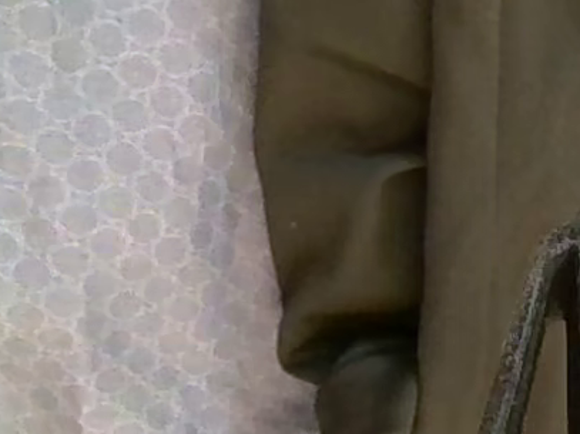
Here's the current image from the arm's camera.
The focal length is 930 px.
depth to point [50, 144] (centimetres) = 19.9
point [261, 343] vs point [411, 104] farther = point [261, 343]
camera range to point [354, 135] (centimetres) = 20.2
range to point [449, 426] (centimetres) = 21.1
